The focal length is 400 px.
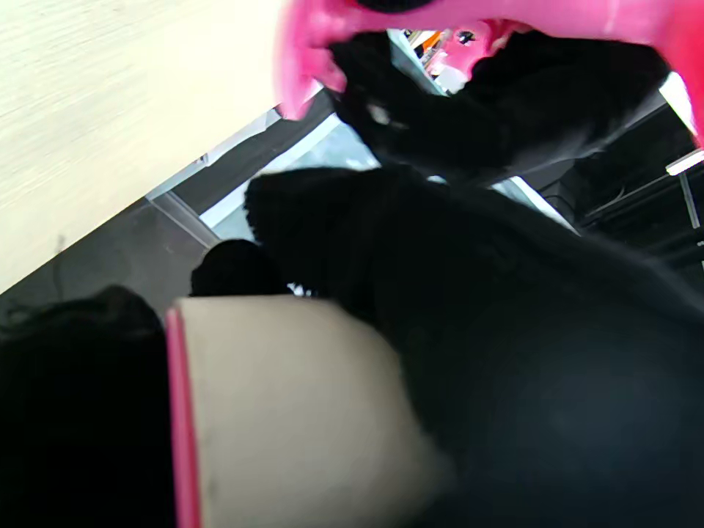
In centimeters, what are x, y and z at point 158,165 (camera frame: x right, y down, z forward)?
(-21.7, -11.0, 43.2)

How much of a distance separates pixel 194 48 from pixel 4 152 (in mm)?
166

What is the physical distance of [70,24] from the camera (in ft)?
0.654

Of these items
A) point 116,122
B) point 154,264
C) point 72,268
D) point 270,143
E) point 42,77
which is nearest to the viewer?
point 42,77

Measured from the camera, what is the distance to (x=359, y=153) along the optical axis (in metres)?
0.889

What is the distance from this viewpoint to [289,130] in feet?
2.628

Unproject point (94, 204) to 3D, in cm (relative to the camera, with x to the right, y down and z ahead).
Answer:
(-25.2, -5.8, 37.0)

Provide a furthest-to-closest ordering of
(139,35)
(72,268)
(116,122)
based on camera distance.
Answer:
1. (72,268)
2. (116,122)
3. (139,35)

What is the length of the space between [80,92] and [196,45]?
112 millimetres

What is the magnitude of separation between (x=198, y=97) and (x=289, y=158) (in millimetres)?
370

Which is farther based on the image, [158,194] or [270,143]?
[270,143]

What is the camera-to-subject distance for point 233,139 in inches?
26.84

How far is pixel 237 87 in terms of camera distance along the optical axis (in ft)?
1.513

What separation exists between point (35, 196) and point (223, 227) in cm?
31.7

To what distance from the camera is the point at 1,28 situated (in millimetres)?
168

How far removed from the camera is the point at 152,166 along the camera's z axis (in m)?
0.417

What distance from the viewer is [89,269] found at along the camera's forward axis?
0.460 metres

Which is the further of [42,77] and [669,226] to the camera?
[669,226]

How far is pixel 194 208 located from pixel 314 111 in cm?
41.4

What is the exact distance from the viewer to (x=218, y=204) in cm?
61.2

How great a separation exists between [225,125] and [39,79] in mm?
319

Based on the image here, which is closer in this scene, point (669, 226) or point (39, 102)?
point (39, 102)

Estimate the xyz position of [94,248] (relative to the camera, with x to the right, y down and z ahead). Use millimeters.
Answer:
(-324, -20, 475)
